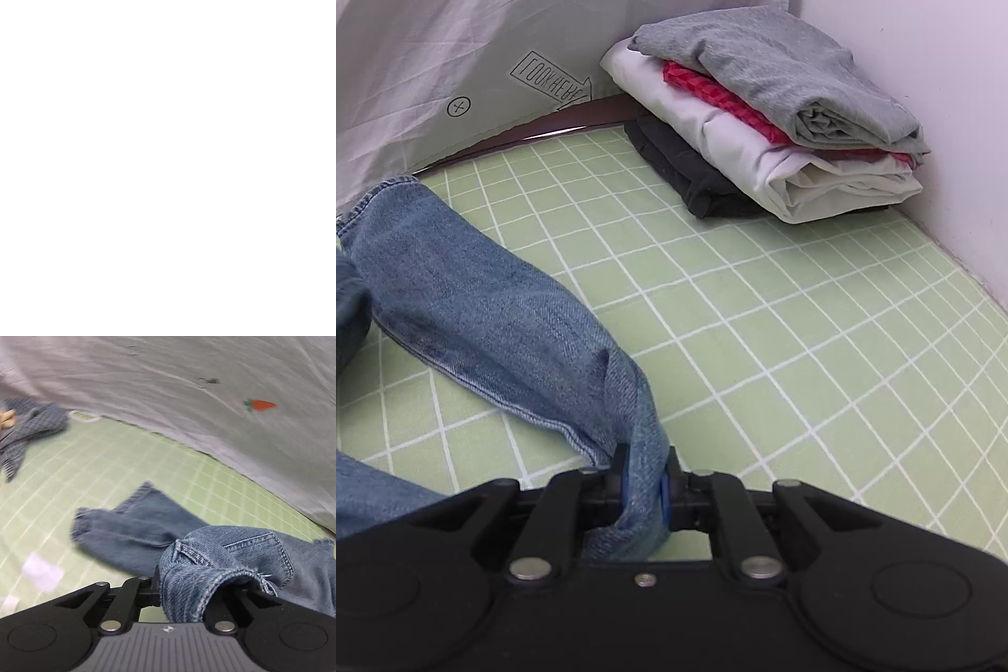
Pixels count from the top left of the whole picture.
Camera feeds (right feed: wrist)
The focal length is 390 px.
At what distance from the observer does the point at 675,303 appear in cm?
27.3

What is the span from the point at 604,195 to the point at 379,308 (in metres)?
0.232

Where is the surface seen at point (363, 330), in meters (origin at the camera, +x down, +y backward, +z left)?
(-0.007, -0.203, 0.204)

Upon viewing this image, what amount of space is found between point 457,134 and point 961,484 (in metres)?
0.592

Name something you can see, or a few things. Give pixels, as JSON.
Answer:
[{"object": "jeans", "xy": [471, 308]}, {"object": "white wall", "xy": [984, 150]}]

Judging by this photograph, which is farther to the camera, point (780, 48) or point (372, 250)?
point (780, 48)

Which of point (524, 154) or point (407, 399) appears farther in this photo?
point (524, 154)

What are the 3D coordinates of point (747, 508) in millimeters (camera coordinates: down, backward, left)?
(36, -77, -16)

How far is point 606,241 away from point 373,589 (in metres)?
0.300

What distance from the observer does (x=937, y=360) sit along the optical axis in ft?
0.865

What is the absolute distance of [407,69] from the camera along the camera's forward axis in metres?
0.290

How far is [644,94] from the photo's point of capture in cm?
36.2

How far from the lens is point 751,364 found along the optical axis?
243mm

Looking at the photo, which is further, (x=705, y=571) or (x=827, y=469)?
(x=827, y=469)

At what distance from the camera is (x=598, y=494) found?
0.299ft

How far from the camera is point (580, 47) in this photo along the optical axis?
38.2 cm

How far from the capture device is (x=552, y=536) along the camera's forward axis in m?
0.062

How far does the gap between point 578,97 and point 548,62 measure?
79mm
